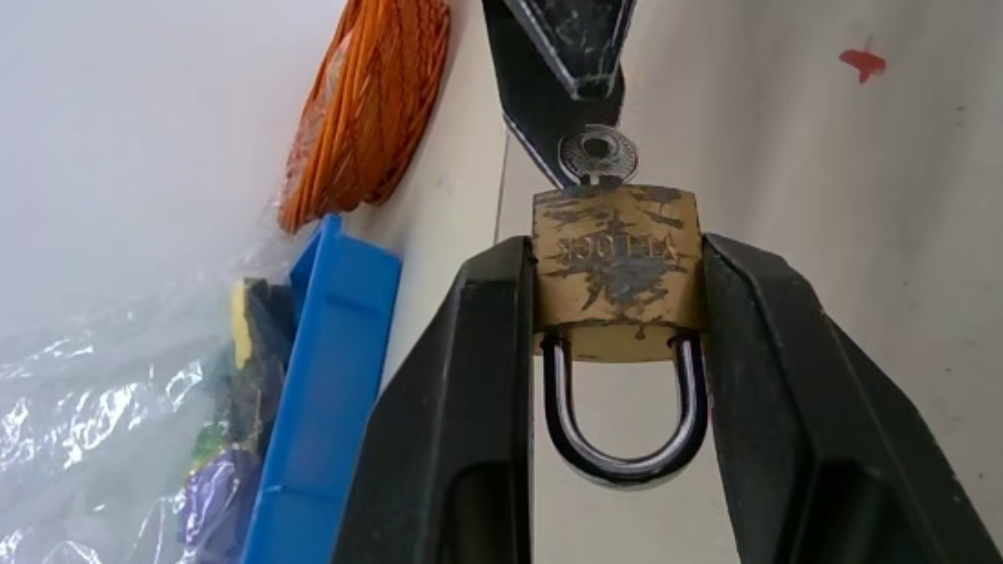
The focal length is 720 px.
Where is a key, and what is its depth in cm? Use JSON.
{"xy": [599, 152], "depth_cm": 10.4}
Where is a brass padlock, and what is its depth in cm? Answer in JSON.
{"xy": [617, 260], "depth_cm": 9.1}
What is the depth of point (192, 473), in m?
0.45
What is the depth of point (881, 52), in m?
0.16
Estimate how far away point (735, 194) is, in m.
0.19
